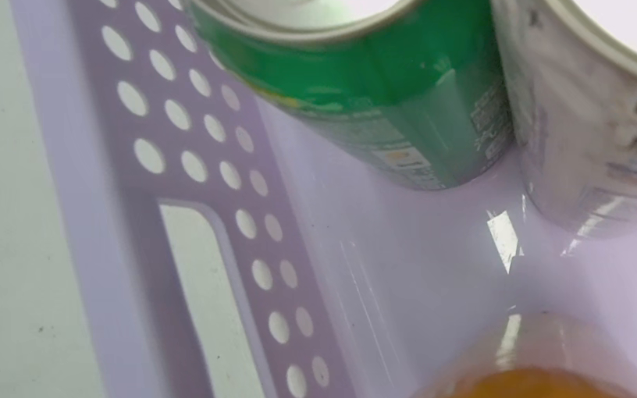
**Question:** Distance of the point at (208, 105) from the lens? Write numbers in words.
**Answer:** eighteen centimetres

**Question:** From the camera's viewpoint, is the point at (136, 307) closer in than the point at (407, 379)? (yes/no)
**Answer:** yes

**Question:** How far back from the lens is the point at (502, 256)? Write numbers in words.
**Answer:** eighteen centimetres

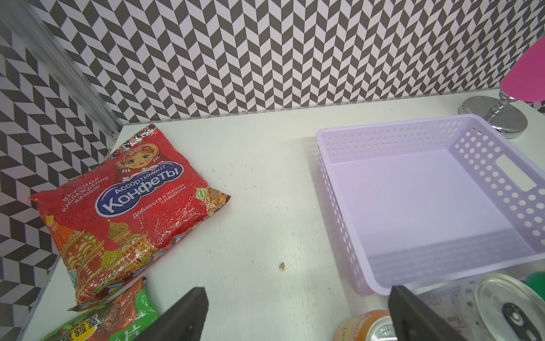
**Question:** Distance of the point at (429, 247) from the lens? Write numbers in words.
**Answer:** thirty-one centimetres

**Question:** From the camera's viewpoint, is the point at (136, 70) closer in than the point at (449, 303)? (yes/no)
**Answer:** no

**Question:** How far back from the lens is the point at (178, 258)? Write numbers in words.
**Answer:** thirty centimetres

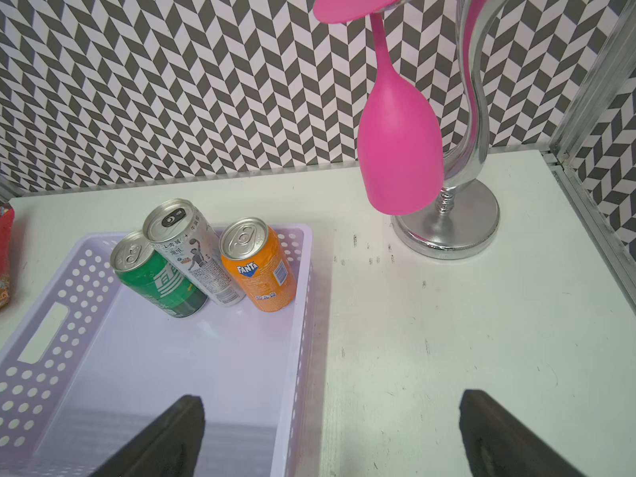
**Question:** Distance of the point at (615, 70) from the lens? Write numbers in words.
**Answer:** thirty-nine centimetres

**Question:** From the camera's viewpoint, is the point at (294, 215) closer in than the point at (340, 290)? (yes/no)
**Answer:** no

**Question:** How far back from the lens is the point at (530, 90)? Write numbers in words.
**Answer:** forty-two centimetres

